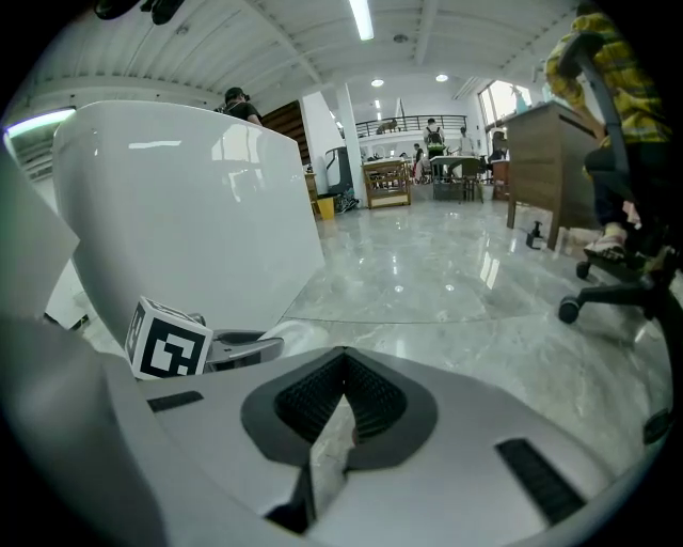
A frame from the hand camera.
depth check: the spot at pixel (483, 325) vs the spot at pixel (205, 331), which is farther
spot at pixel (483, 325)
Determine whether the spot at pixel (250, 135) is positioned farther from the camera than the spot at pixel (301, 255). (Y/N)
N
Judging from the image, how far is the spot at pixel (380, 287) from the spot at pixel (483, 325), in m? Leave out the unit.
0.308
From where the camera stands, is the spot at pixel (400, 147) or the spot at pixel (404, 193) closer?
spot at pixel (404, 193)
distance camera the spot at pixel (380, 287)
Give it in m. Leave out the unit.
0.511
